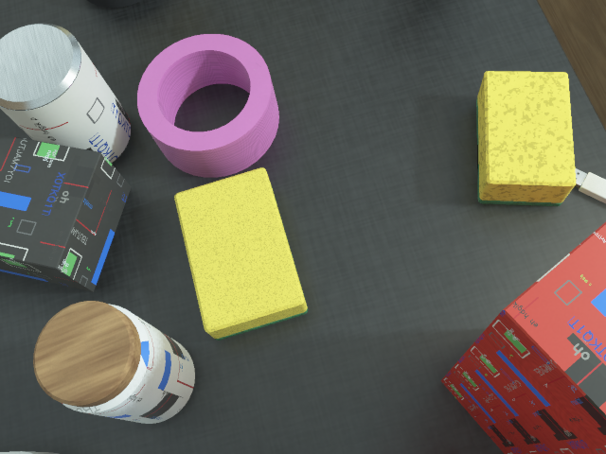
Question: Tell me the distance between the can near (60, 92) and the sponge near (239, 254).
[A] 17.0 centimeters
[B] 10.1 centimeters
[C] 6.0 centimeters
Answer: A

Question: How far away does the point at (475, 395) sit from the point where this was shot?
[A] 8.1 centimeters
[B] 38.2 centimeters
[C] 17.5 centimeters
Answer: B

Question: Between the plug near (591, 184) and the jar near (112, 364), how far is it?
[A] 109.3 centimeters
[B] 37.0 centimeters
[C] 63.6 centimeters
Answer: B

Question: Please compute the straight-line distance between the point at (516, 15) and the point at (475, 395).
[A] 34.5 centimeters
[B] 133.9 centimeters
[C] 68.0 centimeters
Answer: A

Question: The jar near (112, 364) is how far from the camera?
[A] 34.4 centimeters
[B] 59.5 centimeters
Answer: A

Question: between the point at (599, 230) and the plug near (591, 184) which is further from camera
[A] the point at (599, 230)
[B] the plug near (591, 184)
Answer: B

